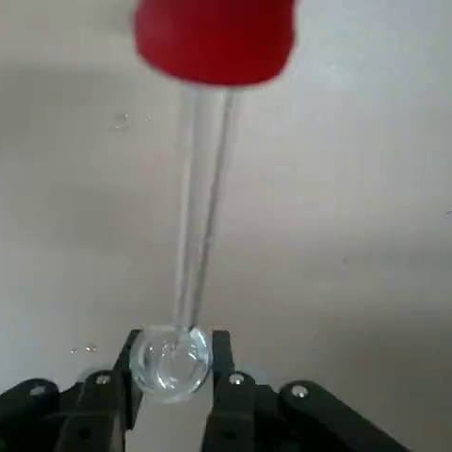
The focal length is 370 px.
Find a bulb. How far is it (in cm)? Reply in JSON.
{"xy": [170, 357], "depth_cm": 13.7}
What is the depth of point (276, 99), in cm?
32.7
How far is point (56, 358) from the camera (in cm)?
28.7
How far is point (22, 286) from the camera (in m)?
0.296
